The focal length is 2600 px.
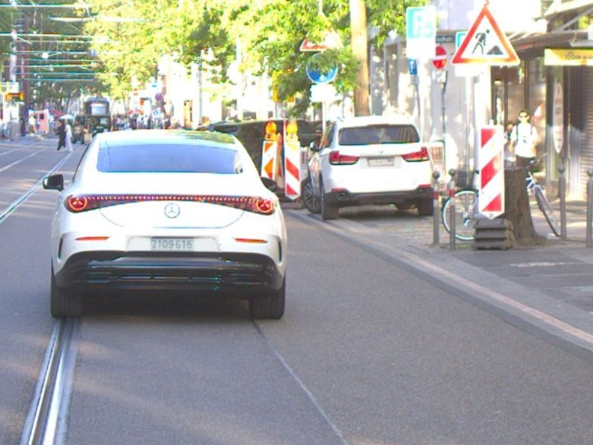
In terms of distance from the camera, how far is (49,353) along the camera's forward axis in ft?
55.9

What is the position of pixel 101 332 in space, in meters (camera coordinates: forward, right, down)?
(18.42, -1.38, 0.78)

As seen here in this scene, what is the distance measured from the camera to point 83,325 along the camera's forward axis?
766 inches

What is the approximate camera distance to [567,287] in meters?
25.1

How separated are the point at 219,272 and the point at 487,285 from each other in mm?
6907

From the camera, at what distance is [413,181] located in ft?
143

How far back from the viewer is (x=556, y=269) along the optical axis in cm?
2761

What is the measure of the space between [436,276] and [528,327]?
634 centimetres

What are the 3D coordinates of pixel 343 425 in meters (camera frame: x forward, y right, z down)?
(13.19, 0.24, 1.02)

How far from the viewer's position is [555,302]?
76.3ft

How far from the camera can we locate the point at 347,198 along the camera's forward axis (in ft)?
145

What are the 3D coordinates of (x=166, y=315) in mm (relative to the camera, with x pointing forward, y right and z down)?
(20064, -998, 713)

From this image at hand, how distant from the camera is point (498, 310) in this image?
72.7 feet

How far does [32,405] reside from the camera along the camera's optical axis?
13.9 meters
